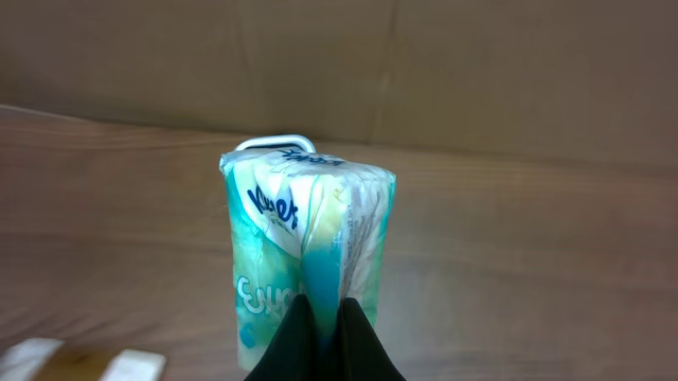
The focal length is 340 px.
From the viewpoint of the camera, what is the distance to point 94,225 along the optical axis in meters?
0.413

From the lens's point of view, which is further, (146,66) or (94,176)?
(94,176)

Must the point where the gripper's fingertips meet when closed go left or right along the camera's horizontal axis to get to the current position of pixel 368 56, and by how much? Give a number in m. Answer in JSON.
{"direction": "right", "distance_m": 0.032}

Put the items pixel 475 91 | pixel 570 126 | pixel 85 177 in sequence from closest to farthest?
pixel 475 91 < pixel 570 126 < pixel 85 177

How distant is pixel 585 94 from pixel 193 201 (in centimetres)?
46.2

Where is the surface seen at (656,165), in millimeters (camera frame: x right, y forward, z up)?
(423, 450, 31)

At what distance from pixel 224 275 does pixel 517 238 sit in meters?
0.352

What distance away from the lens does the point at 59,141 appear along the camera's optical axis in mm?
465

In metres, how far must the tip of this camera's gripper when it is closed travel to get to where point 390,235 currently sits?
0.328

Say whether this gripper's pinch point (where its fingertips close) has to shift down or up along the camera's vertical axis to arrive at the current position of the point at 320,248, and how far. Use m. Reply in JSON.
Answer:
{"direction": "up", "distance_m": 0.020}

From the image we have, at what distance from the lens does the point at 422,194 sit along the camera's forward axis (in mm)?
440

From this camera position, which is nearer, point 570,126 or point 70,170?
point 570,126

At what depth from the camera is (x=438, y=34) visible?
1.027 feet

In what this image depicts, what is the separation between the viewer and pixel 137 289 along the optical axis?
1.252ft

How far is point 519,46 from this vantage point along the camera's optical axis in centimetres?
31.5

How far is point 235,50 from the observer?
13.90 inches

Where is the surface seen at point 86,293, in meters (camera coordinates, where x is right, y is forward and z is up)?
(-0.278, 0.378, -0.117)

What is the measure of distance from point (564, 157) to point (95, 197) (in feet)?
2.001

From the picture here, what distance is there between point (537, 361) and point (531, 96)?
28.2 cm

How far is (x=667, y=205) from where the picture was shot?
440 millimetres

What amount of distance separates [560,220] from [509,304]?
0.134 metres

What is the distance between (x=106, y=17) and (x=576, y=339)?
58.9 centimetres

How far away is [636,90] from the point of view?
0.347 metres

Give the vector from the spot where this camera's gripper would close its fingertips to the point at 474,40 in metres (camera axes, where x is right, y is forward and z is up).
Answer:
(0.127, 0.220, 0.172)

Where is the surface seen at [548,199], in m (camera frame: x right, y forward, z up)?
(0.274, 0.440, -0.013)

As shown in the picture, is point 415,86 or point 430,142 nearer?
point 415,86

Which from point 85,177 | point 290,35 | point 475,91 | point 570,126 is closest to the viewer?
point 290,35
